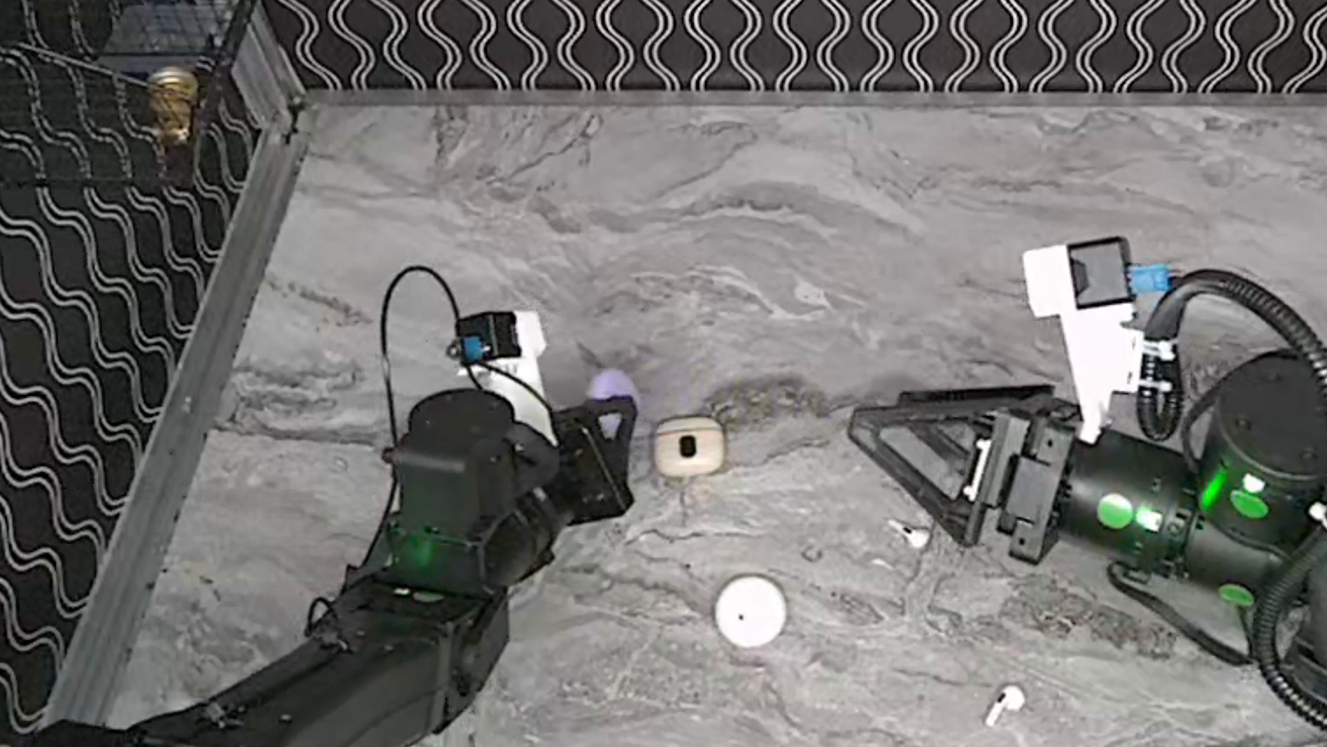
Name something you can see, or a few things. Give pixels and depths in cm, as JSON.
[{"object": "white round charging case", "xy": [749, 611], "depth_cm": 90.1}]
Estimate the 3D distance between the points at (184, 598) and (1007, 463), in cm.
66.2
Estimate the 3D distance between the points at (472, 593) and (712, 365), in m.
0.37
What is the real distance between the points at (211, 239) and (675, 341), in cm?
44.4
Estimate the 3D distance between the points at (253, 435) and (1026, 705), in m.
0.61
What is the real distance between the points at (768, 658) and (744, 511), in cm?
11.5
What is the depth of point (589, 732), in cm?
87.5
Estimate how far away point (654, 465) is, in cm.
98.1
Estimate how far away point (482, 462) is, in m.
0.70
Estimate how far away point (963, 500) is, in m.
0.57
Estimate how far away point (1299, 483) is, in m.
0.49
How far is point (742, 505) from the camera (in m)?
0.98
